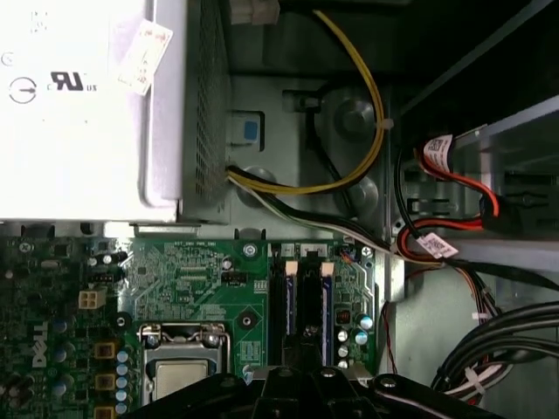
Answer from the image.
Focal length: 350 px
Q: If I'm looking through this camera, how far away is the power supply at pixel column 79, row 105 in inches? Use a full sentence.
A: The depth of the power supply at pixel column 79, row 105 is 3 inches.
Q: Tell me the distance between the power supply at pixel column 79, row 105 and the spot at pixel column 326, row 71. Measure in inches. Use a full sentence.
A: The vector from the power supply at pixel column 79, row 105 to the spot at pixel column 326, row 71 has a length of 7 inches.
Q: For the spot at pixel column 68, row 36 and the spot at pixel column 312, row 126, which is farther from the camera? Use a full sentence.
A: Of the spot at pixel column 68, row 36 and the spot at pixel column 312, row 126, the more distant from the viewpoint is the spot at pixel column 312, row 126.
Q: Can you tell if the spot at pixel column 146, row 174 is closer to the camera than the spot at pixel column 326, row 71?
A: Yes.
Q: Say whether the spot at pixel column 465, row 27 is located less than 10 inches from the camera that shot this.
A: Yes.
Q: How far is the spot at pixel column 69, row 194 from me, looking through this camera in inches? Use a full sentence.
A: In this image, the depth of the spot at pixel column 69, row 194 is roughly 3 inches.
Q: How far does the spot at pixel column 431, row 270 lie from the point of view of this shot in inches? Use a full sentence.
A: The image puts the spot at pixel column 431, row 270 at a depth of 9 inches.
